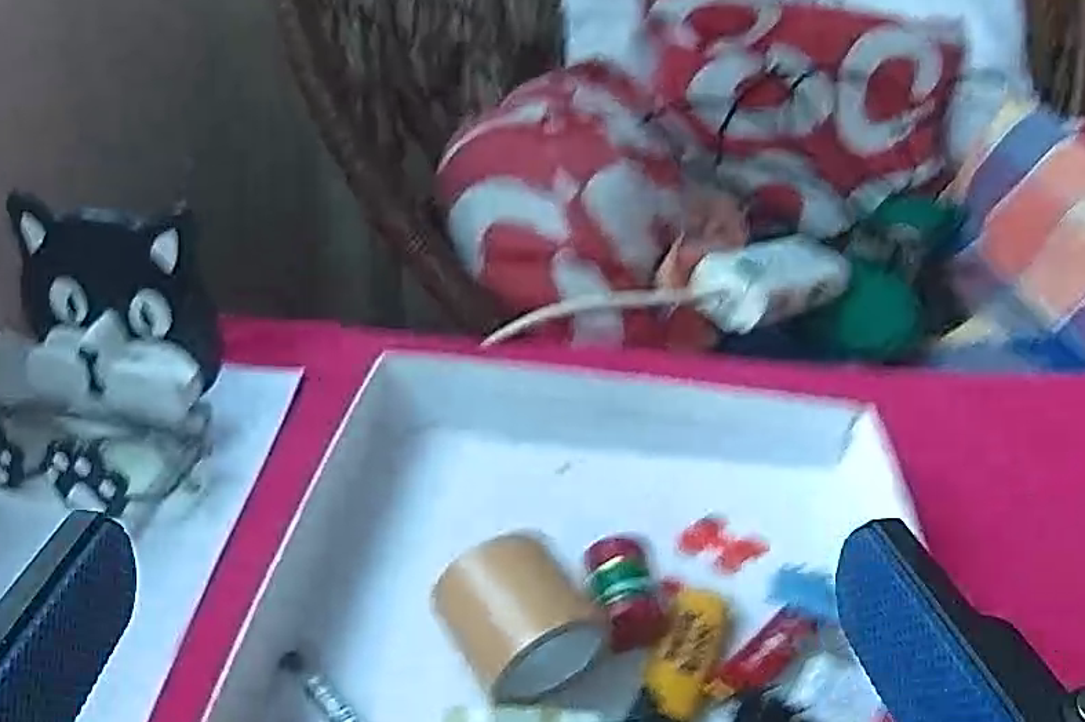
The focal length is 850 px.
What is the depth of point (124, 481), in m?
0.346
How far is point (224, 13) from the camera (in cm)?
79.2
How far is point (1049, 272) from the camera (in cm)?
60.6
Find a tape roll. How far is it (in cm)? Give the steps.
Position in the image: (513, 609)
Edge pixels: (461, 653), (573, 579)
Size in pixels = √((573 - 461)² + (653 - 579)²) = 134 px
Actual size ≈ 4.8 cm
Depth = focal length · actual size / size in pixels = 850 · 4.8 / 134 = 30.4 cm
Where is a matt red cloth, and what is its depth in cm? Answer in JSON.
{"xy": [1034, 478], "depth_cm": 40.2}
